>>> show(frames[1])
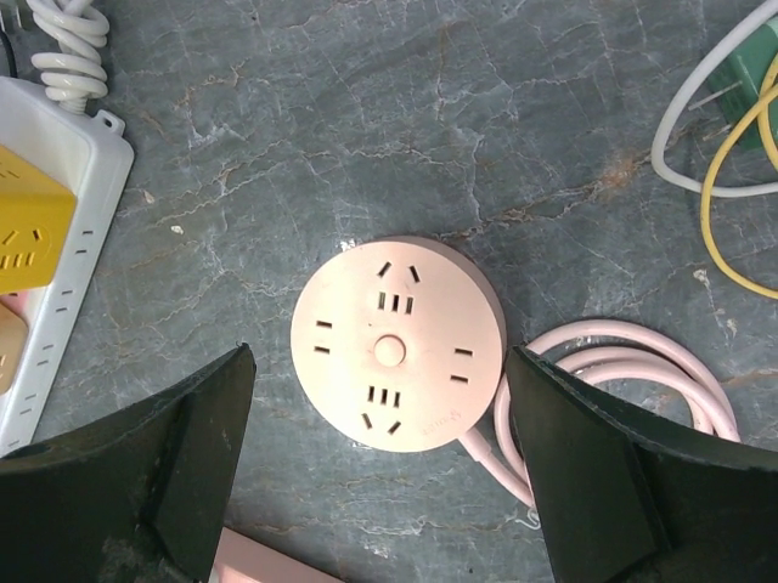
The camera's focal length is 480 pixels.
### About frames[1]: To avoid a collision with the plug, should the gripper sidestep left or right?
Right.

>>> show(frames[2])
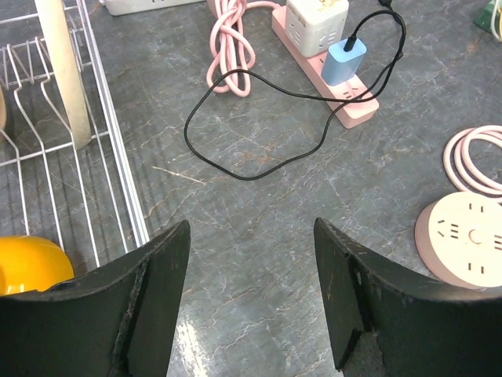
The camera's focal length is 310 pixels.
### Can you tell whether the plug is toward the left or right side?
Right.

